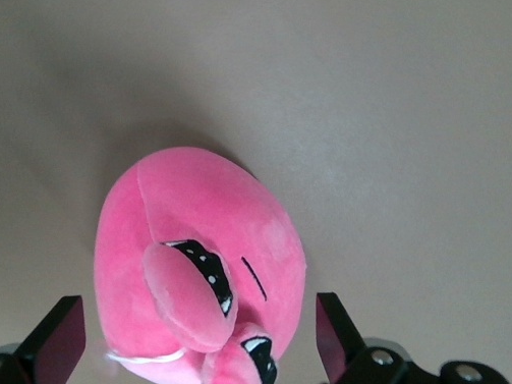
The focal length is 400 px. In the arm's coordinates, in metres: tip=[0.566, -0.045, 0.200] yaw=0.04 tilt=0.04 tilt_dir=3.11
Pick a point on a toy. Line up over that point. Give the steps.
Toy: pixel (200, 260)
Spot straight below the gripper: (208, 260)
Offset right in the picture ≈ -0.005 m
Offset up in the picture ≈ 0.000 m
Picture right, in the arm's axes = (cos(yaw), sin(yaw)) = (cos(0.04), sin(0.04)) = (0.999, 0.040)
Picture up, in the arm's axes = (-sin(yaw), cos(yaw)) = (-0.040, 0.999)
Move = offset right × picture right + offset up × picture up = -0.005 × (0.999, 0.040) + 0.000 × (-0.040, 0.999) = (-0.005, 0.000) m
New position = tip + move = (0.566, -0.045) + (-0.005, 0.000) = (0.561, -0.045) m
Length of the move = √((-0.005)² + 0.000²) = 0.005 m
Lined up before the move (within 0.02 m)? 0.005 < 0.02, so yes
